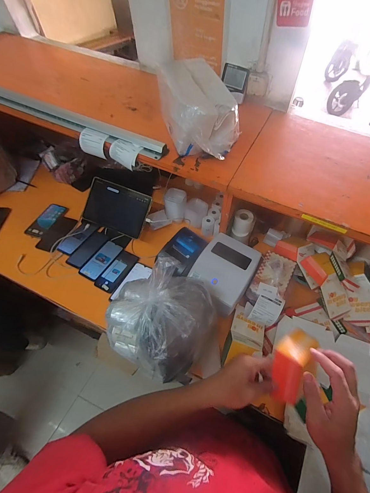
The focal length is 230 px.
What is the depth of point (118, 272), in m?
0.85
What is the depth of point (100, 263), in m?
0.87
